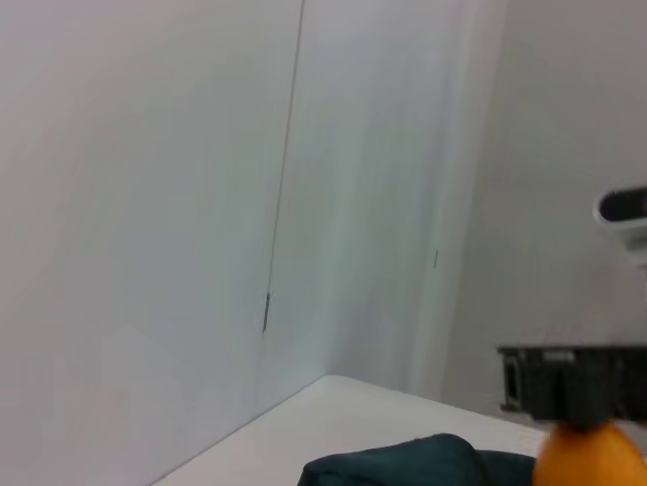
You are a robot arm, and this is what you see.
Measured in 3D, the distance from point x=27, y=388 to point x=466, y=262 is 142.1 centimeters.
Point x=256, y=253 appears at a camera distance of 62.2 centimeters.
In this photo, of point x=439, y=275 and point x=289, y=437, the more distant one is point x=439, y=275.
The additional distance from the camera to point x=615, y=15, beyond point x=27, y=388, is 110.6 centimeters.
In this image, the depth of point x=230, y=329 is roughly 60.8 centimeters.
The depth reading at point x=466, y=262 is 168.3 centimeters.
